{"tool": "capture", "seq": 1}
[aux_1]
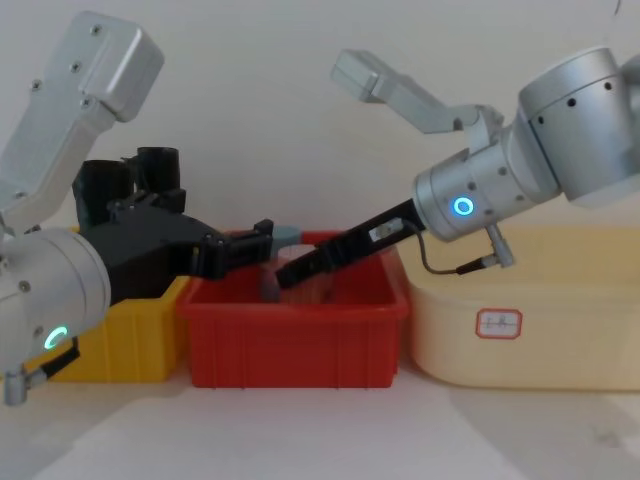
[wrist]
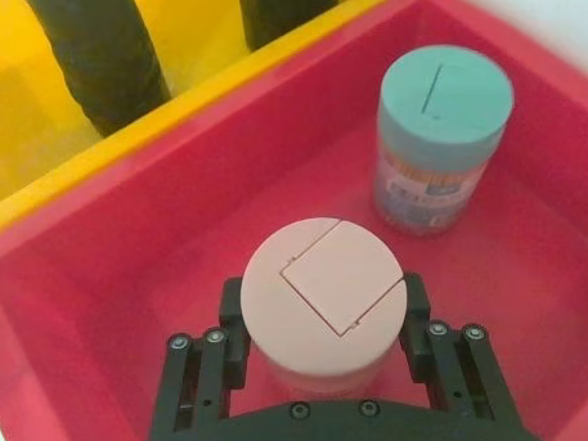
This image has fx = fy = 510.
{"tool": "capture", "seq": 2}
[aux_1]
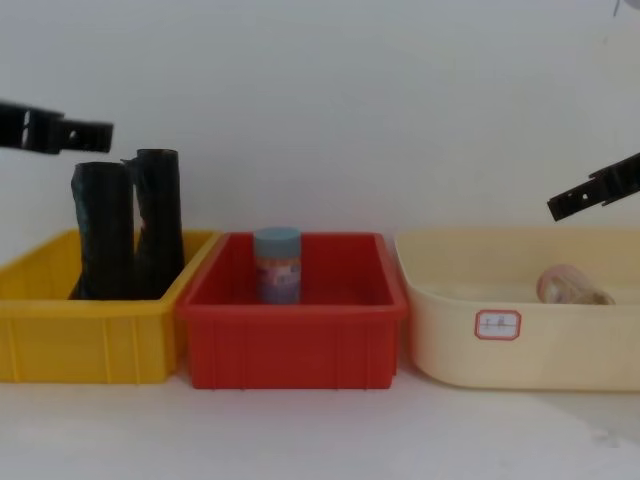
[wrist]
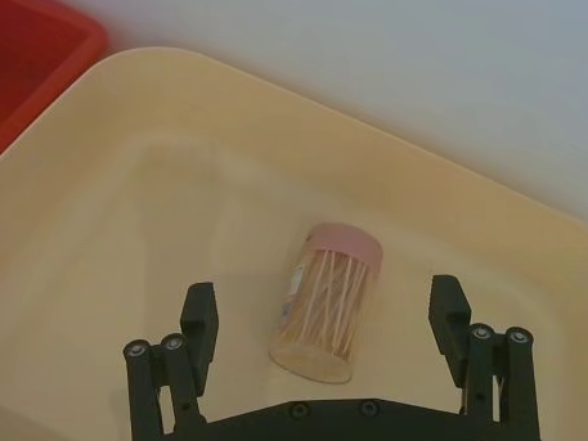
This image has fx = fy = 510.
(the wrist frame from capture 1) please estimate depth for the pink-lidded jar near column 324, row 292 153 mm
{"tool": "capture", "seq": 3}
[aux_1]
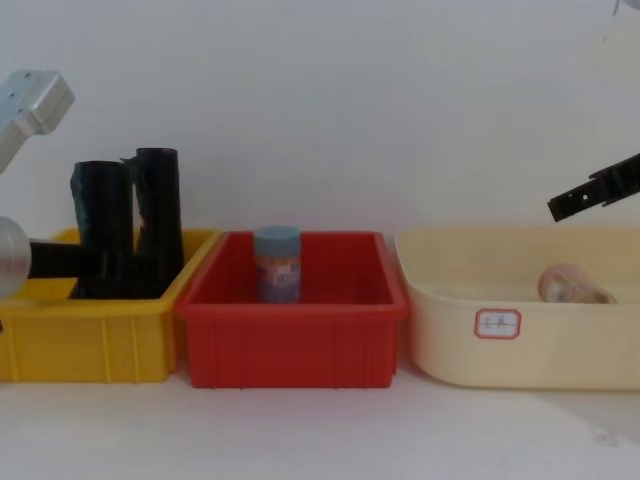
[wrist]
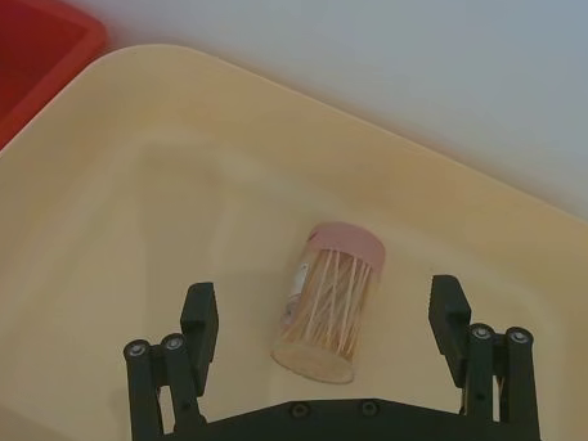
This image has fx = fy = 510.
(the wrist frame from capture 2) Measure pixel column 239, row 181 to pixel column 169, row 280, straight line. 81 mm
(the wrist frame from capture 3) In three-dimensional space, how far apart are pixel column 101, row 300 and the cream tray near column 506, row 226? 235 mm
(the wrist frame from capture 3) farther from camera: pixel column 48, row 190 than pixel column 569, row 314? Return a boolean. False
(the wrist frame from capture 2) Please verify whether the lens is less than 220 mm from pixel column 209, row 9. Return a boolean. False
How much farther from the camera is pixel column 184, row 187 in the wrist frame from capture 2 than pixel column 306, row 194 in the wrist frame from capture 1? 63 mm
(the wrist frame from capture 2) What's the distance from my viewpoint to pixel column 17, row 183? 245 mm
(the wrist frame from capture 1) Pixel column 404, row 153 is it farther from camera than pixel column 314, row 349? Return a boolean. True
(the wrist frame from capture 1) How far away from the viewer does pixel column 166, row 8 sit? 326 mm
